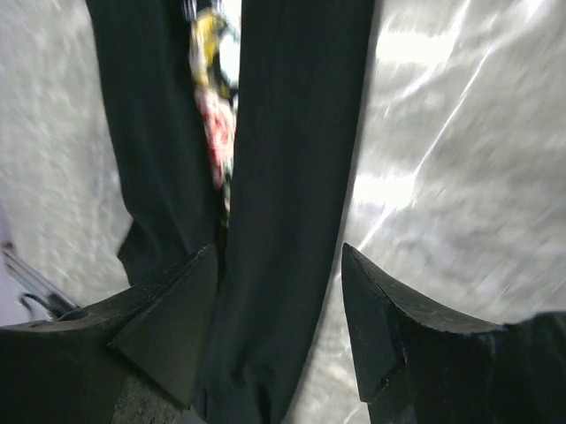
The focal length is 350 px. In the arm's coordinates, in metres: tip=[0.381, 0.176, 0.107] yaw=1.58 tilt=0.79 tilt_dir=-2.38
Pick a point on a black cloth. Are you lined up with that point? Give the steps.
Black cloth: pixel (303, 48)
Spot straight below the gripper: (365, 201)
Error right in the picture ≈ -0.039 m
Error up in the picture ≈ 0.089 m
Picture right, in the arm's axes = (cos(yaw), sin(yaw)) = (cos(1.58), sin(1.58)) = (-0.009, 1.000)
Picture up, in the arm's axes = (-sin(yaw), cos(yaw)) = (-1.000, -0.009)
Move = error right × picture right + error up × picture up = -0.039 × (-0.009, 1.000) + 0.089 × (-1.000, -0.009) = (-0.089, -0.040) m
Goal = tip + move = (0.381, 0.176) + (-0.089, -0.040) = (0.292, 0.136) m
Distance to move = √((-0.089)² + (-0.040)²) = 0.098 m
Lined up (within 0.02 m)? 0.098 ≥ 0.02, so no
